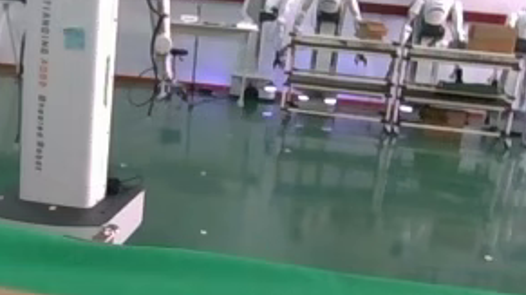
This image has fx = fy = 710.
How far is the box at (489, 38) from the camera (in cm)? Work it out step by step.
Actual size ≈ 36.1 cm
Edge pixels: (470, 36), (516, 41)
Size in pixels = √((516 - 470)² + (41 - 36)²) = 46 px
Depth = focal length · actual size / size in pixels = 710 · 36.1 / 46 = 557.2 cm
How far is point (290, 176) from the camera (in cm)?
431.4
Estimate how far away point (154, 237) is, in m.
3.138
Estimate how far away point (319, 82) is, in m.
5.908
